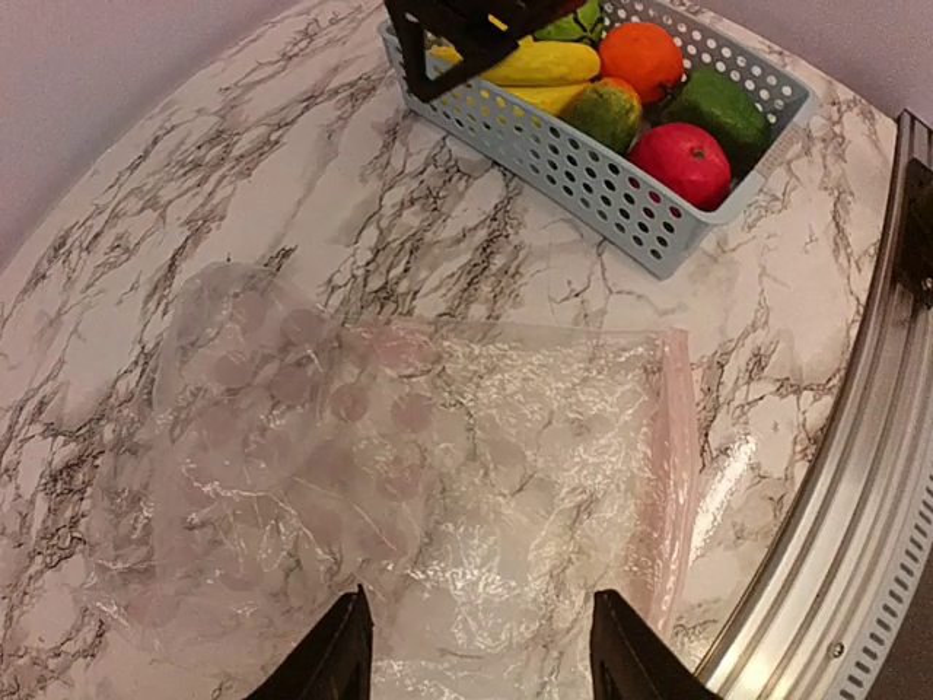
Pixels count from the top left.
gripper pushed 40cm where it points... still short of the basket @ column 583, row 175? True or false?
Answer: False.
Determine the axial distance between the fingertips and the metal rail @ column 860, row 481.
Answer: Looking down the gripper's axis, the fingertips are behind the metal rail @ column 860, row 481 by 13.9cm.
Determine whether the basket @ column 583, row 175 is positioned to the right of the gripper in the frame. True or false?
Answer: True.
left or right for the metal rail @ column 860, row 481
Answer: To bring the tool in line with the metal rail @ column 860, row 481, nudge it right.
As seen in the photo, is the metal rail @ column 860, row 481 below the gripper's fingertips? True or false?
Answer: False.
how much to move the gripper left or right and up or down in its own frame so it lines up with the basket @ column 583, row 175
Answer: Aligning the claw with the basket @ column 583, row 175 in gripper coordinates takes 6.7cm right and 7.1cm up.
